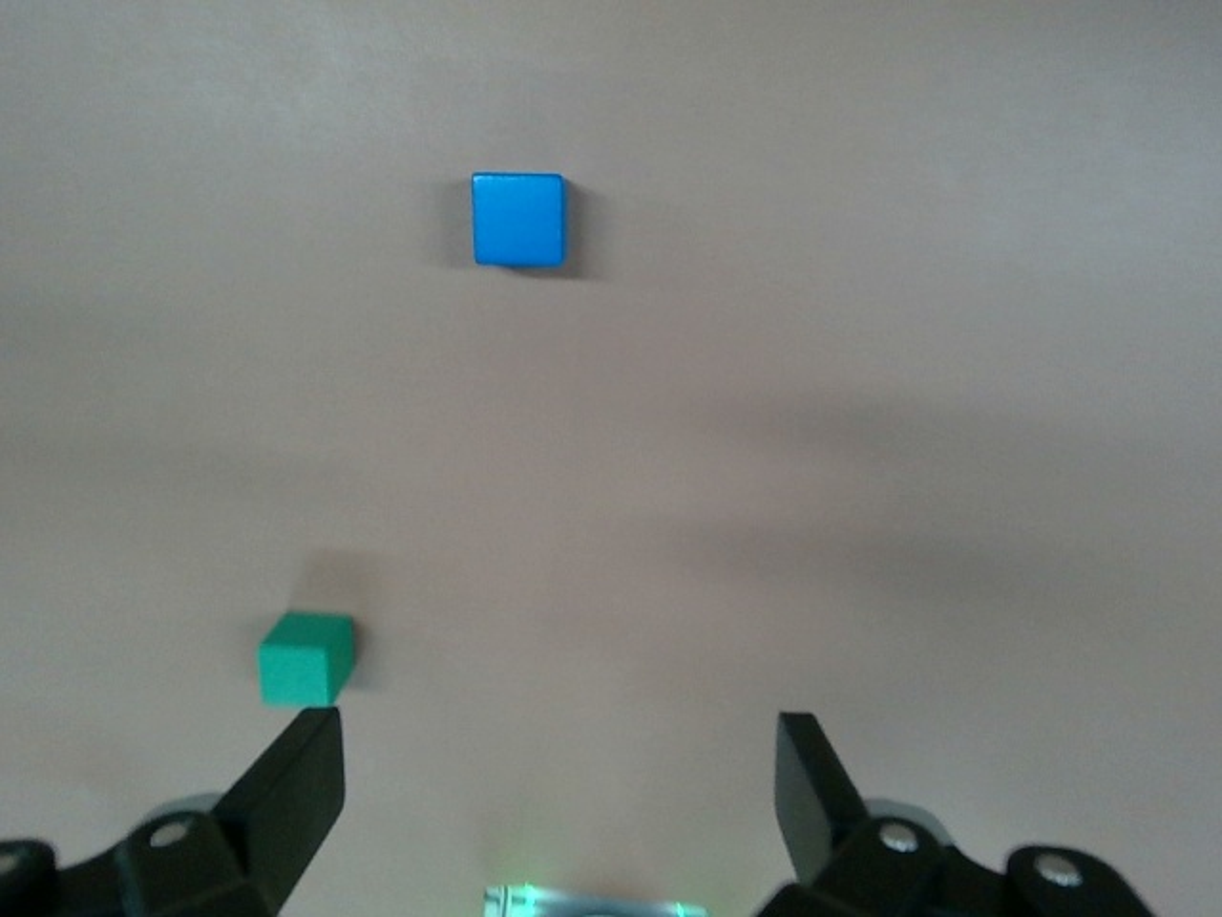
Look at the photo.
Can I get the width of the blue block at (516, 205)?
About 0.054 m
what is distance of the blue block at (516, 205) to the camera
About 0.430 m
